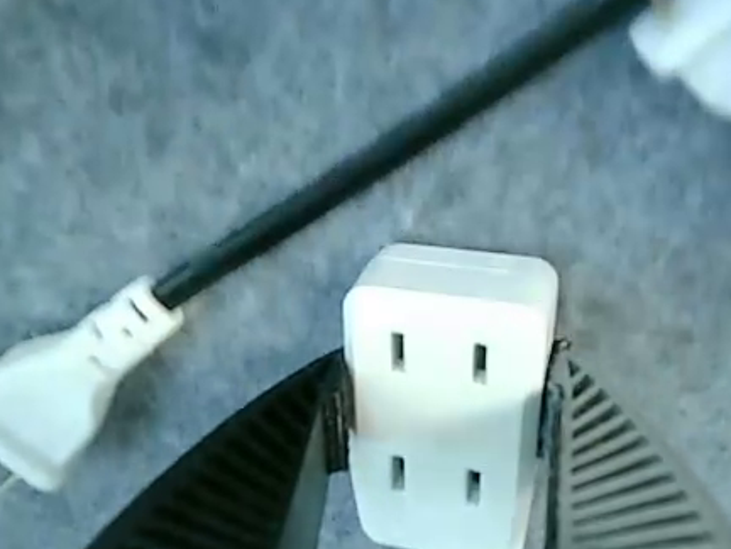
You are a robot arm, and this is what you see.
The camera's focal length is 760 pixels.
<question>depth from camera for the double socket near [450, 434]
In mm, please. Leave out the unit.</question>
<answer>130</answer>
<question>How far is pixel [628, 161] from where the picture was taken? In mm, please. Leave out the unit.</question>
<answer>135</answer>
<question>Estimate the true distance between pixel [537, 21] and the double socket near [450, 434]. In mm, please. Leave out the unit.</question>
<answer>71</answer>
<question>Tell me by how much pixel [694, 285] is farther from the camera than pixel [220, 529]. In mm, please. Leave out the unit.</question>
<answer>53</answer>
